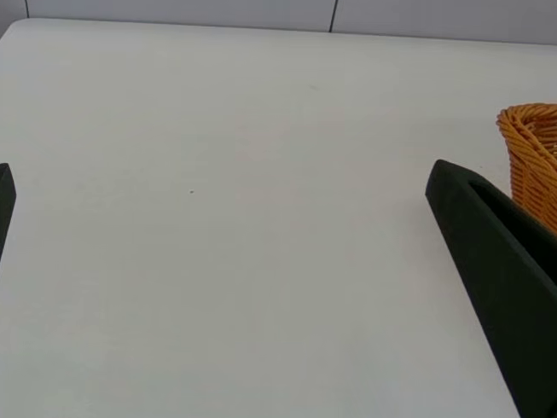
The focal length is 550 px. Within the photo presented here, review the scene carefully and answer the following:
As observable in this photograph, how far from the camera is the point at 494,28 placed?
78.8 centimetres

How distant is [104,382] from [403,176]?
12.96 inches

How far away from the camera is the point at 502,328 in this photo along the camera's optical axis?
0.343 feet

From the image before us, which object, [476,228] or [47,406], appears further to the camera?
[47,406]

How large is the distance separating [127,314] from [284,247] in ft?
0.434

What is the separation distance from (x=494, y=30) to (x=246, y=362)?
2.090 feet

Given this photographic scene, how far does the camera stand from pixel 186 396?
31.6cm

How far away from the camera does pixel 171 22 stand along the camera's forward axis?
70.1 cm

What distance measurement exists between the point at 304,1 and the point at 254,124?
0.253 metres

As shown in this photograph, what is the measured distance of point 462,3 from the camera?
75.7cm

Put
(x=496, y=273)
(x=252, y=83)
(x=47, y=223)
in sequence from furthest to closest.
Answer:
(x=252, y=83) → (x=47, y=223) → (x=496, y=273)

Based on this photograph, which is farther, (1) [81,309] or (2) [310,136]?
(2) [310,136]

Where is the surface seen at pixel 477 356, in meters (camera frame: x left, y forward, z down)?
(-0.126, 0.383, 0.096)

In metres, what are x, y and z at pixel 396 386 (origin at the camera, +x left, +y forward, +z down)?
(-0.070, 0.352, 0.108)

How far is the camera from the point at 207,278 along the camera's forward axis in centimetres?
38.8

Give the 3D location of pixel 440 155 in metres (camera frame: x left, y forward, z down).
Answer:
(-0.152, 0.561, -0.051)

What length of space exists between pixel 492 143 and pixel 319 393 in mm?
364

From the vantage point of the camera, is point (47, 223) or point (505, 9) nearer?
point (47, 223)

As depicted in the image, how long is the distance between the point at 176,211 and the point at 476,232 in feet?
1.122

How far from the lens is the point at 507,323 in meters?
0.103

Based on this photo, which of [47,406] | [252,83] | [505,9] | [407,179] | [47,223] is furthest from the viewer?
[505,9]

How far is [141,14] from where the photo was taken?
2.254ft

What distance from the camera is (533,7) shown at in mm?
776
